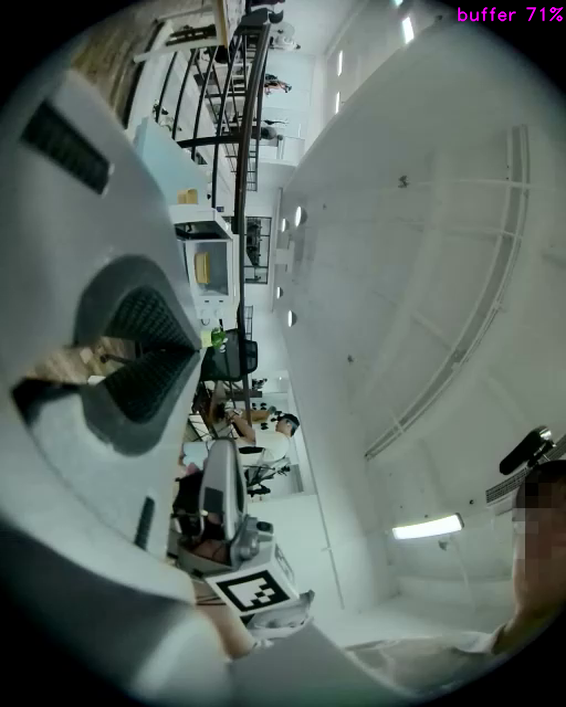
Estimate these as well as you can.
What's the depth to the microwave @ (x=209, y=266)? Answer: 2.8 ft
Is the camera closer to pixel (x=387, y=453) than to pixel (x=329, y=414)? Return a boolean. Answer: true
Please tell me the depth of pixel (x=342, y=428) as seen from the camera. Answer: 12.4 ft
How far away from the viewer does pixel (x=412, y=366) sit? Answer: 7.6 ft
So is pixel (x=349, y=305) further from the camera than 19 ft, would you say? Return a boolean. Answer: false
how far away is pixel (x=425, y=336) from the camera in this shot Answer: 6.8 ft
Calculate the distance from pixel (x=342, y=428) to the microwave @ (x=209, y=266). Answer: 13.8 ft
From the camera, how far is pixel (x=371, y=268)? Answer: 10.2 ft
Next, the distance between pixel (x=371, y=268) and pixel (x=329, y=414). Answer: 11.8 ft
